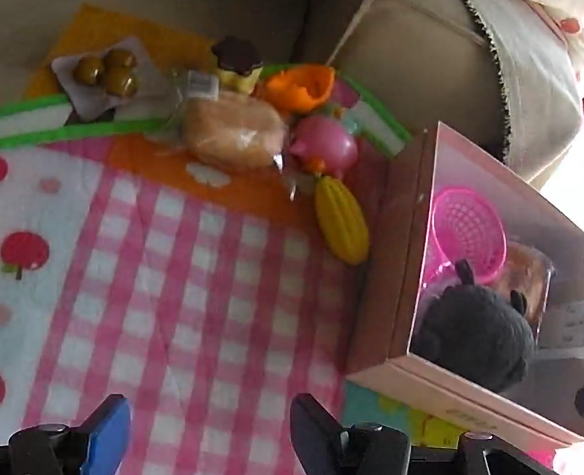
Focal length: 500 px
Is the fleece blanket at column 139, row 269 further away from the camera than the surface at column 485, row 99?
Nope
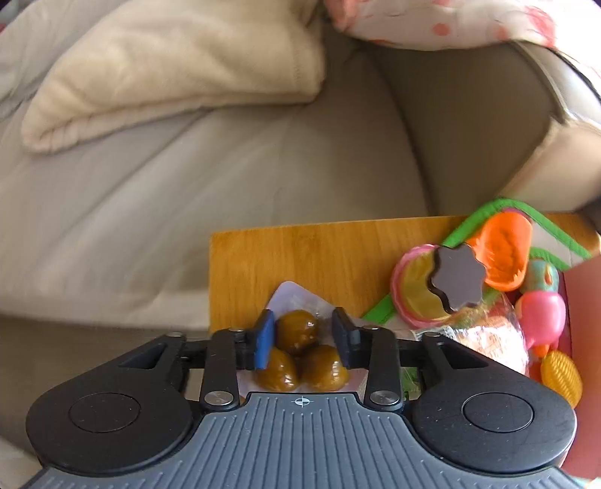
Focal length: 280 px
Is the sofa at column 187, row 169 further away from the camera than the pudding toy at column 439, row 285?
Yep
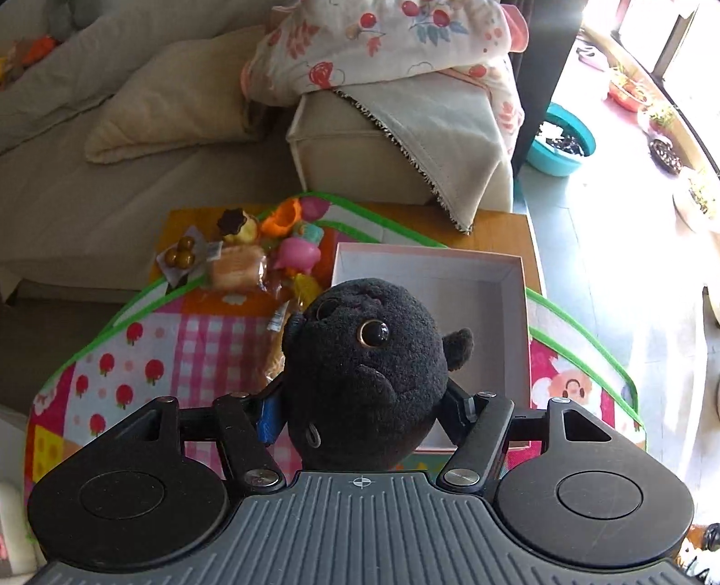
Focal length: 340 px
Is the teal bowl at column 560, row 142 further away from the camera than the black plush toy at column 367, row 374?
Yep
